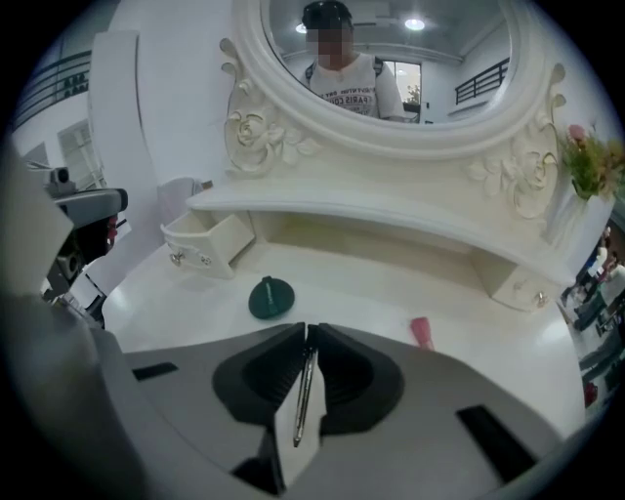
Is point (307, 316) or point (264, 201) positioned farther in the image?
point (264, 201)

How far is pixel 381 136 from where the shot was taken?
0.538 ft

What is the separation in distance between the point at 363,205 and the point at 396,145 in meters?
0.119

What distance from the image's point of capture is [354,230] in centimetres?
27.6

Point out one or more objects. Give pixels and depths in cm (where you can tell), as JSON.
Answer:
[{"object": "open drawer", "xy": [207, 242], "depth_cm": 15.7}, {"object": "thin pencil", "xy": [303, 391]}]

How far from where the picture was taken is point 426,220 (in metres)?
0.126

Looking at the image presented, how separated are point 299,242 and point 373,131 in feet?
0.688

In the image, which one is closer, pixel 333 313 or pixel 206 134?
pixel 333 313

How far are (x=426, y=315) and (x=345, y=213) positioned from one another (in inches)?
5.98

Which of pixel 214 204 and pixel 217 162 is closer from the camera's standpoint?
pixel 214 204

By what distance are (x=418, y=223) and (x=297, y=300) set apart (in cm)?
15.8

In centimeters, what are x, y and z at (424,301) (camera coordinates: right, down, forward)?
(13.7, 6.2, 15.4)

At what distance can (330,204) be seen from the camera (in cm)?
15.6

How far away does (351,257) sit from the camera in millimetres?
223

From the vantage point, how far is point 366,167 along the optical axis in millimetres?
209

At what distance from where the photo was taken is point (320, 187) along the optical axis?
229 mm

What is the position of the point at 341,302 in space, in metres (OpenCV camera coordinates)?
(0.031, 0.060, 0.166)

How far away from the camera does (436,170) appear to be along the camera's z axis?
0.539 feet
